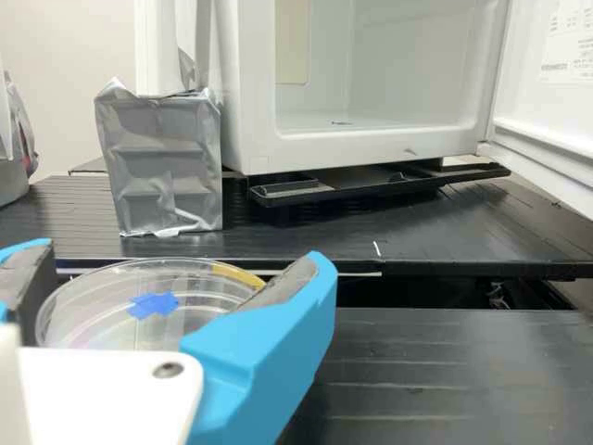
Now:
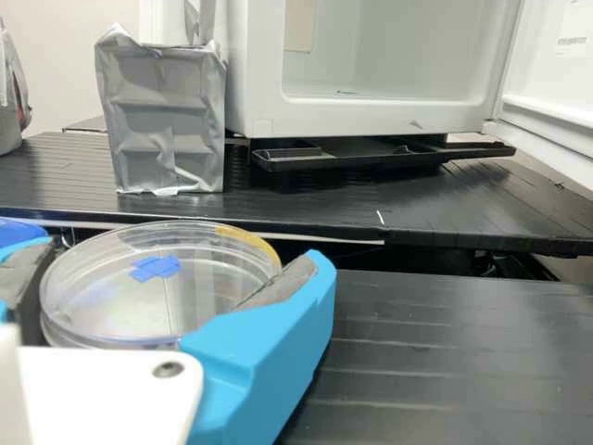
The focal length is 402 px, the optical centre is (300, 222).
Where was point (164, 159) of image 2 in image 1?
[164, 202]
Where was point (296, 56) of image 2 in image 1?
[290, 88]
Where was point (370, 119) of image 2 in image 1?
[364, 149]
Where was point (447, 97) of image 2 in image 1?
[441, 122]
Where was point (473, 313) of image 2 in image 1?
[468, 349]
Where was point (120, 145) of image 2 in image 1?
[122, 191]
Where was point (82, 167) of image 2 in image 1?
[87, 211]
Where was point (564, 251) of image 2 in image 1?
[562, 274]
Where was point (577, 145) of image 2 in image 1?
[567, 168]
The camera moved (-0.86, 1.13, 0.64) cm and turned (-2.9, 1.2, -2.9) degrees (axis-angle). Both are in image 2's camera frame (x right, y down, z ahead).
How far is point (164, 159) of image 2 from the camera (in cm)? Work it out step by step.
Match in image 1: (164, 202)
Lens distortion: small
With the camera's turn undone = (164, 202) rotated by (2.9, -1.2, 2.9) degrees = (156, 174)
Shift in y = 174 - 159 = 15 px
Pixels from centre = 174 - 222 = -48 px
Depth = (focal length * move down - pixels from centre * move ahead) / shift = (402 * 1.13 - (-48) * 0.64) / 15 = (454.26 - (-30.72)) / 15 = 484.98 / 15 = 32.3 cm
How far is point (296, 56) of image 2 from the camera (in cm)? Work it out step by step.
Match in image 1: (290, 88)
Lens distortion: small
With the camera's turn undone = (290, 88) rotated by (2.9, -1.2, 2.9) degrees = (289, 64)
Shift in y = 64 - 56 = 8 px, too small to triangulate
Estimated depth ~ 63.6 cm
